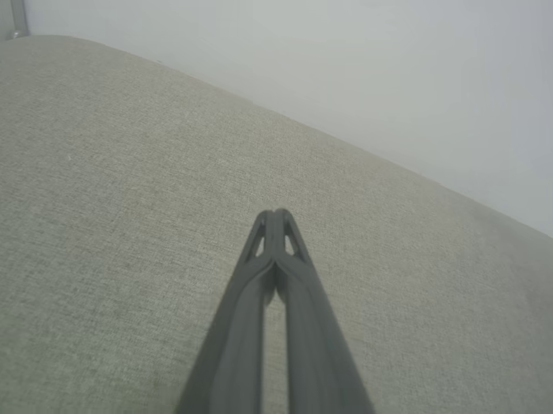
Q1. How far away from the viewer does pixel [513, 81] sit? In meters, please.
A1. In this image, the depth of pixel [513, 81] is roughly 0.508 meters.

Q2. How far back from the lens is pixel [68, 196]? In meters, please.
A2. The range from the camera to pixel [68, 196] is 0.203 meters.

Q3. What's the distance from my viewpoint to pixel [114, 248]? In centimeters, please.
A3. Measured from the camera, pixel [114, 248] is 18.9 centimeters away.

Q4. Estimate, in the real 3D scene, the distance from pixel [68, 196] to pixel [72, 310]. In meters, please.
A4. The segment joining pixel [68, 196] and pixel [72, 310] has a length of 0.085 meters.

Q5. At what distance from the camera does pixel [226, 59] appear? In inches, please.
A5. Pixel [226, 59] lies at roughly 21.9 inches from the camera.

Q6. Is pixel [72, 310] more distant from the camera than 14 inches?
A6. No.

